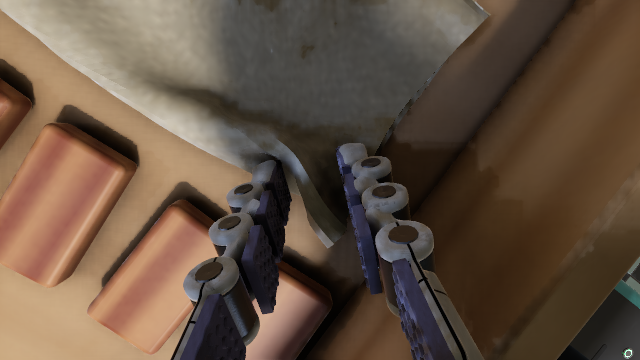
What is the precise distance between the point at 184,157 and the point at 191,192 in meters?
0.018

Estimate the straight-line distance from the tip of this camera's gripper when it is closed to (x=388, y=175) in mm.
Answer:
34

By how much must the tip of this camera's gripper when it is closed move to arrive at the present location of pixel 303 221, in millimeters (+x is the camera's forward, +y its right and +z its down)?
(39, -6, 17)

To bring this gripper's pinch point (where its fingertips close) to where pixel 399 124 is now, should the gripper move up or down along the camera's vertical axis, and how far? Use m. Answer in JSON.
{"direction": "up", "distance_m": 0.035}

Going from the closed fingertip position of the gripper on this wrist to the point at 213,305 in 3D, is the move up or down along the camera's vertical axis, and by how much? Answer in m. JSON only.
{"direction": "down", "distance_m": 0.025}

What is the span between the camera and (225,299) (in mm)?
93

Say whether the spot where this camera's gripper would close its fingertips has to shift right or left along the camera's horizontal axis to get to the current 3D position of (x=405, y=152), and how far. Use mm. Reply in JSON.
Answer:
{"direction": "right", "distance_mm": 49}

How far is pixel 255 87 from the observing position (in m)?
0.176

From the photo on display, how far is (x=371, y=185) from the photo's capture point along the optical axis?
0.123m

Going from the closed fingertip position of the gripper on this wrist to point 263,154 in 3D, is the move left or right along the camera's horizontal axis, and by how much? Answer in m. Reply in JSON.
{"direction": "left", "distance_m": 0.023}

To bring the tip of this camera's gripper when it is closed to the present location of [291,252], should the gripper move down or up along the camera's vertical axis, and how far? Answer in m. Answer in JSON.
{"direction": "down", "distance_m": 0.034}

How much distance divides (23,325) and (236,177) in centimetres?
13.5

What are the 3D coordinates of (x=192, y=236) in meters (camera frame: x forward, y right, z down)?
(0.166, -0.060, 0.027)

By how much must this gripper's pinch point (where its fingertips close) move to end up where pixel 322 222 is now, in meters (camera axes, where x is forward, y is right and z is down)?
(0.002, 0.004, 0.013)

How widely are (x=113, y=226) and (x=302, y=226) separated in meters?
0.097

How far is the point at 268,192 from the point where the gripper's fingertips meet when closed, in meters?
0.023

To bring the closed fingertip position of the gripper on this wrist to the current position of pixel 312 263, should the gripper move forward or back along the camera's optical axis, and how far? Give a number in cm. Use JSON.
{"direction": "forward", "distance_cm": 4.2}

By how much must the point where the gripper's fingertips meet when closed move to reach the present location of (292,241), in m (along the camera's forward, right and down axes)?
(0.040, -0.012, 0.027)

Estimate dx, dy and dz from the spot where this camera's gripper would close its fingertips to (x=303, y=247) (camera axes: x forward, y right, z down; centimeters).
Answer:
(4.1, -0.6, 3.1)

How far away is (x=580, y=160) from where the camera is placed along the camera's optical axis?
0.114 meters
